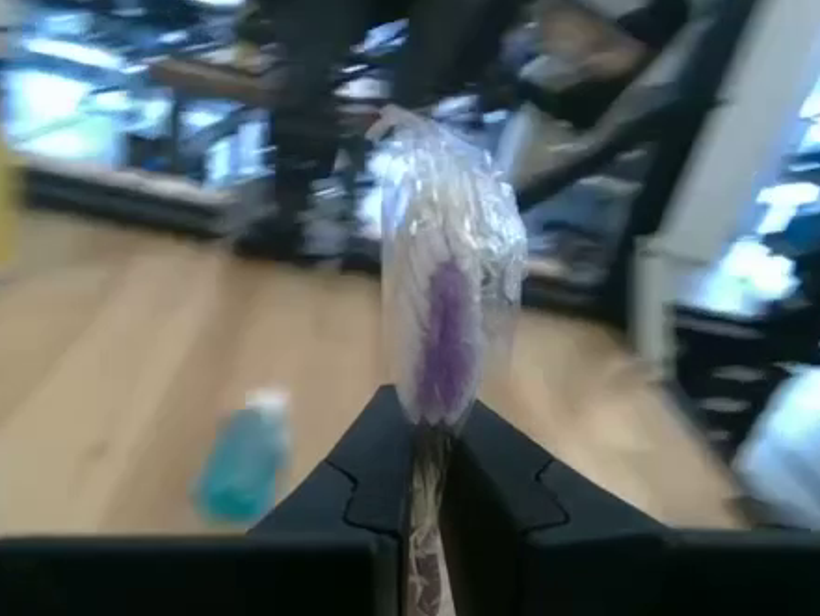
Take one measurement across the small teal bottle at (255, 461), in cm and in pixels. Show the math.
Actual size ≈ 3.8 cm
Opposite edges: (216, 443), (280, 473)
Size in the image = √((280 - 216)² + (473 - 443)²) = 71 px
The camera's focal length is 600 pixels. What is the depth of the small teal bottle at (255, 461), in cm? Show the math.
Depth = focal length · actual size / size in the image = 600 · 3.8 / 71 = 32.1 cm
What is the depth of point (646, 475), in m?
0.417
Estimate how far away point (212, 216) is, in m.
0.637
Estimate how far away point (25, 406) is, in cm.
33.8
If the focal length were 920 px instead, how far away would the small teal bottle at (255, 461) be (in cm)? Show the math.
Depth = focal length · actual size / size in the image = 920 · 3.8 / 71 = 49.2 cm
